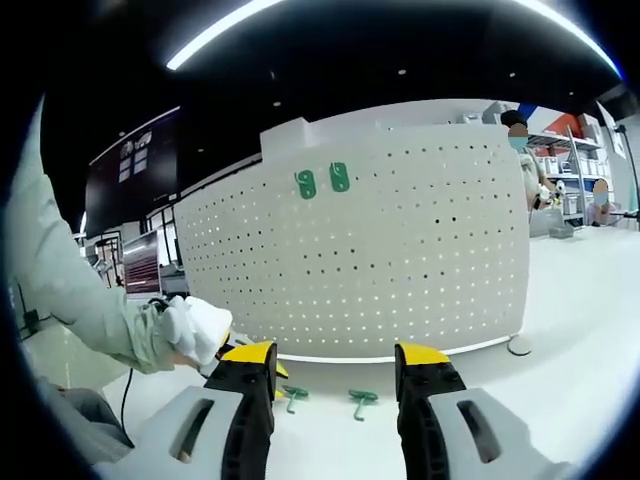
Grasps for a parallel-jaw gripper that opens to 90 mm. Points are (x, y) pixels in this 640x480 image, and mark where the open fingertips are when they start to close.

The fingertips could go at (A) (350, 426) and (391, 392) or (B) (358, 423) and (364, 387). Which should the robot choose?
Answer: B

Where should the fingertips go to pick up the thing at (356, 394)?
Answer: [[335, 394], [394, 401]]

